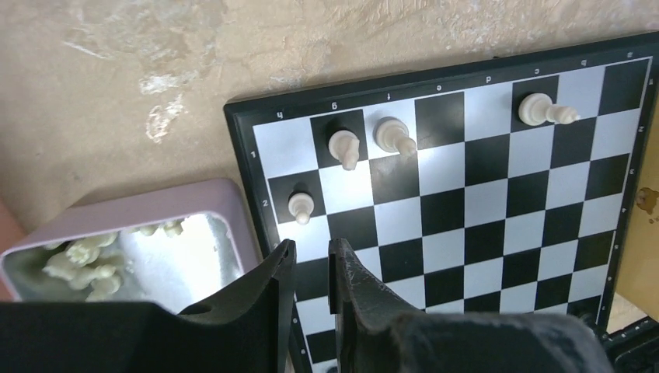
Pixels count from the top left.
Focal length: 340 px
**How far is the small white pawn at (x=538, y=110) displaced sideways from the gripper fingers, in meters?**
0.132 m right.

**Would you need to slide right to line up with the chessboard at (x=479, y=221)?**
Yep.

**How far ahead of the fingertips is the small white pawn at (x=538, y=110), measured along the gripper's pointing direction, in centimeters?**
It's 8.9 cm.

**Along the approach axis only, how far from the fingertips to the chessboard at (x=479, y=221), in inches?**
2.4 in more.

